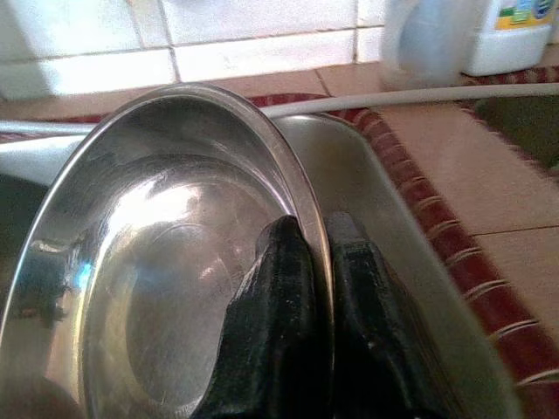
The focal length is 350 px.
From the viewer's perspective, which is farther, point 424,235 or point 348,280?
point 424,235

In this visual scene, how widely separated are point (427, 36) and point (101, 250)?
0.266 metres

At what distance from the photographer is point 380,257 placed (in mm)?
71

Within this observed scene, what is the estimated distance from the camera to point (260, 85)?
34.7cm

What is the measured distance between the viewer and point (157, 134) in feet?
0.480

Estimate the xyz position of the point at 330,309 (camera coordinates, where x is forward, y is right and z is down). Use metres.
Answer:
(0.068, 0.010, 0.020)

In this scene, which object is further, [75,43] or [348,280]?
[75,43]

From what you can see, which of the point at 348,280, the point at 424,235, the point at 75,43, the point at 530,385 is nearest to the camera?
the point at 348,280

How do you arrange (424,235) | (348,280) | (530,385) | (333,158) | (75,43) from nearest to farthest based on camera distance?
(348,280), (530,385), (424,235), (333,158), (75,43)

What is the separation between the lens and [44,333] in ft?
0.542

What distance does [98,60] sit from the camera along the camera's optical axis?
343 millimetres

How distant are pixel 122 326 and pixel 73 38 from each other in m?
0.301

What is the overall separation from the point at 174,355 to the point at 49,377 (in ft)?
0.233

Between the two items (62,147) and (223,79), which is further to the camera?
(223,79)

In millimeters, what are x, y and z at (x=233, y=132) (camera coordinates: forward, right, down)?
(119, -16, -25)

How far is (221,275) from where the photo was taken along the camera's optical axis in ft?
0.438

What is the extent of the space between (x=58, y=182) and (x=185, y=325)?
92mm

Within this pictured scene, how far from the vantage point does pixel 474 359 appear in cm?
14.0

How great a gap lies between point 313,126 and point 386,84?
7.1 centimetres

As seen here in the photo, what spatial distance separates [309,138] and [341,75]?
9.6 cm

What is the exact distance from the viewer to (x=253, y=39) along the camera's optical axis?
1.142 feet

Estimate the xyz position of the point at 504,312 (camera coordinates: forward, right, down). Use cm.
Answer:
(14.3, 9.2, 4.3)

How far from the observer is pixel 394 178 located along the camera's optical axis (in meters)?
0.225
